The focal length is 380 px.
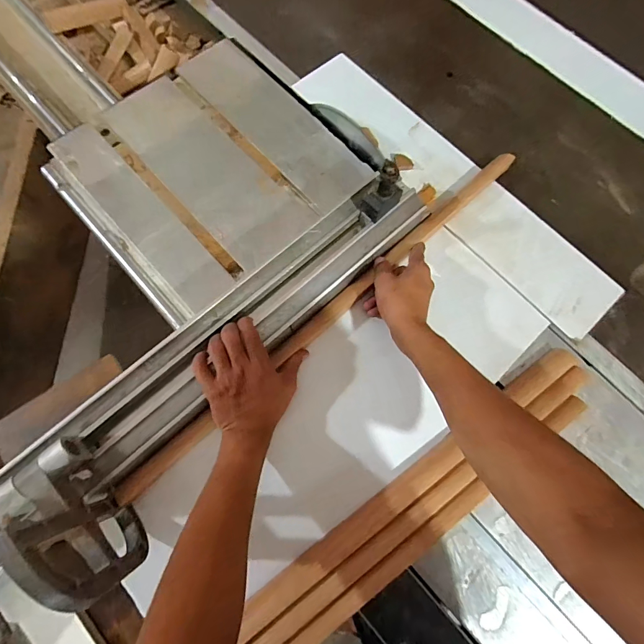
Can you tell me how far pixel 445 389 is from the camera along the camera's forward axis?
0.385m

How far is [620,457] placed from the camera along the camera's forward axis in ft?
1.596

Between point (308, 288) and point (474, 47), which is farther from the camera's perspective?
point (474, 47)

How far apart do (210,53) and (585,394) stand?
79.9 cm

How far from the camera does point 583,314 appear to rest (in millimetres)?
536

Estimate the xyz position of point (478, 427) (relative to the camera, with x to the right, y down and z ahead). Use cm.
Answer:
(14.5, 9.8, 35.1)

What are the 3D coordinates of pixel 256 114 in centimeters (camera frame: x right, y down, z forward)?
(-10.7, -34.0, 61.8)

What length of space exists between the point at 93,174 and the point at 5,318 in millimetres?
691

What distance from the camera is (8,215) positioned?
1.024 m

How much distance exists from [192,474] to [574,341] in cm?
54.6

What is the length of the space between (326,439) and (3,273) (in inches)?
41.10

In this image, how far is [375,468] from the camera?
1.542ft

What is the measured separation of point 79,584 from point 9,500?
0.397ft

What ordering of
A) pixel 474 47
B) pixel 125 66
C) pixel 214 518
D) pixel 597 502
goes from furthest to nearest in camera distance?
1. pixel 125 66
2. pixel 474 47
3. pixel 214 518
4. pixel 597 502

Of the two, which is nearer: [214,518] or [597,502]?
[597,502]

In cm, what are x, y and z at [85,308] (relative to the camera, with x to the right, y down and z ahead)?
(-79.5, -4.5, 126.7)

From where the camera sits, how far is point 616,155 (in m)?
0.606

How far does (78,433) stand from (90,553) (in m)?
0.121

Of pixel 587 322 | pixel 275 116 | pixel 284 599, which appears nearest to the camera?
pixel 284 599

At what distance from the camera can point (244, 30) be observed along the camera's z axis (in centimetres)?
68.0

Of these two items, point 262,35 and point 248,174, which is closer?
point 248,174

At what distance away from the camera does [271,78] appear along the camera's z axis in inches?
25.06

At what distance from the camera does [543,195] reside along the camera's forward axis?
1.925ft
